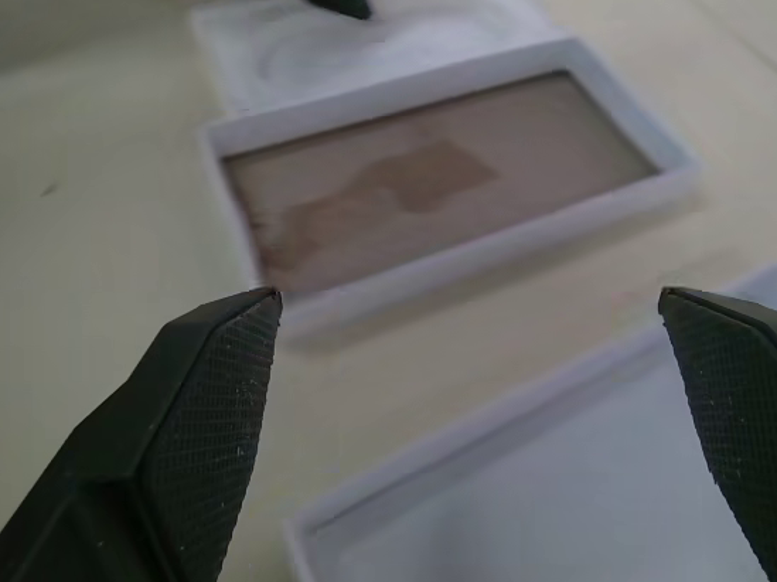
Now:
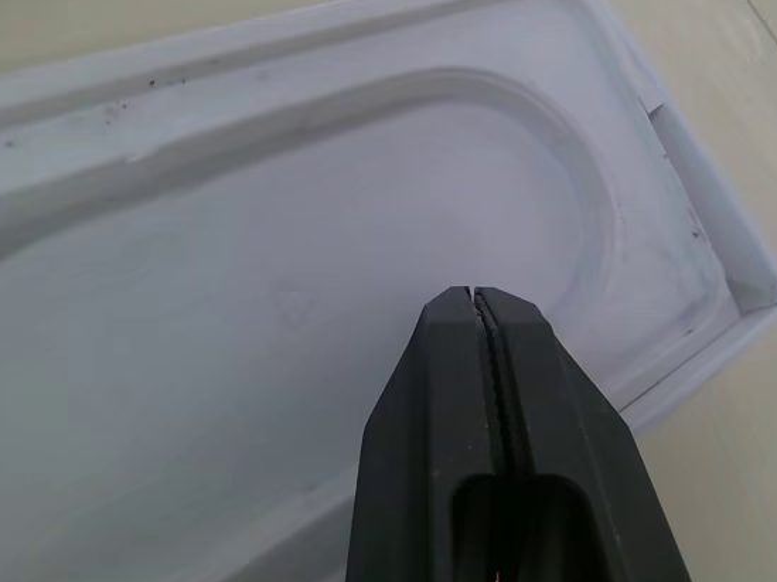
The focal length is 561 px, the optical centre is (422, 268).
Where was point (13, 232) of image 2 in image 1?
[347, 95]
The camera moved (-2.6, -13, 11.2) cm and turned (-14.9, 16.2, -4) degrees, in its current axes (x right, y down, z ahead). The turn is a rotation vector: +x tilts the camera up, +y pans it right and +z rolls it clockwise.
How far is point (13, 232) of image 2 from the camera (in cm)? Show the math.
In image 1: (347, 95)
Lens distortion: small
With the camera's turn undone = (347, 95) rotated by (14.9, -16.2, 4) degrees = (172, -121)
Parallax in y = -121 - 232 = -353 px
Pixels from centre = -121 - 268 = -389 px
Depth = (focal length * move down - pixels from centre * move ahead) / parallax = (561 * (-13) - (-389) * 11.2) / (-353) = (-7293 - (-4356.8)) / (-353) = -2936.2 / (-353) = 8.3 cm
